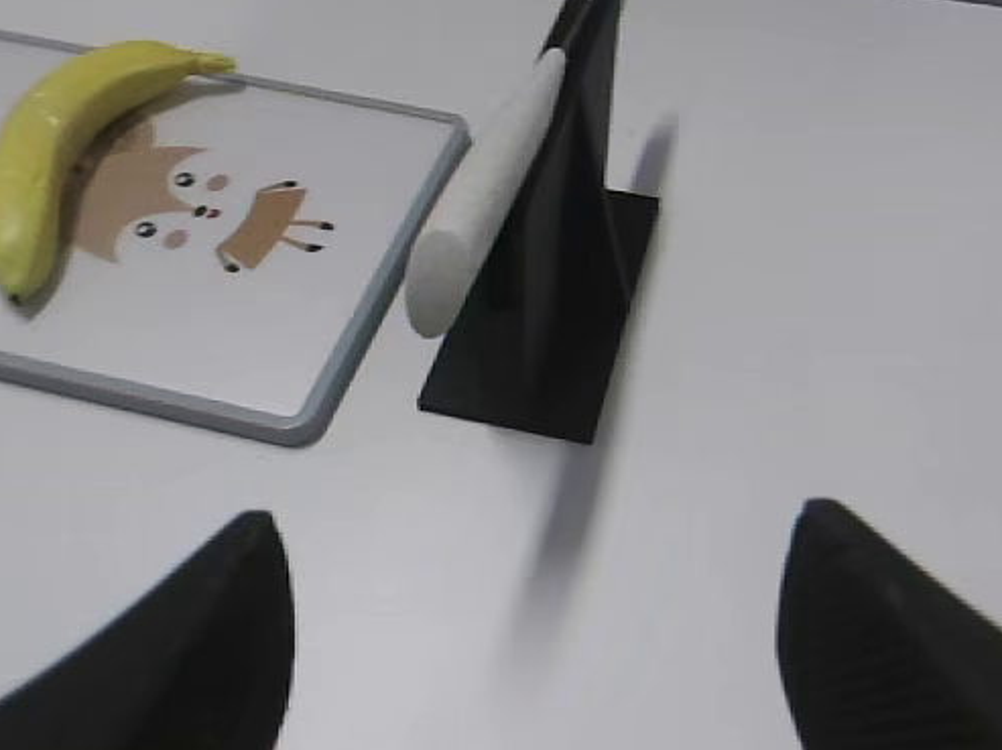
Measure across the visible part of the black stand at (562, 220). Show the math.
Actual size ≈ 17.8 cm
Endpoints: (504, 426), (617, 29)
Size in the image = √((617 − 504)² + (426 − 29)²) = 413 px
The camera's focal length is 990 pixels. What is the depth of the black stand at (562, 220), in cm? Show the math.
Distance = focal length × actual size ÷ size in the image = 990 × 17.8 ÷ 413 = 42.7 cm
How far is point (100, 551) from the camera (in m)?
0.384
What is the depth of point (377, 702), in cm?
35.0
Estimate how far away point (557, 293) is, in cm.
42.4
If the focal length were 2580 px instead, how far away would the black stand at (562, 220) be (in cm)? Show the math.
Distance = focal length × actual size ÷ size in the image = 2580 × 17.8 ÷ 413 = 111.2 cm
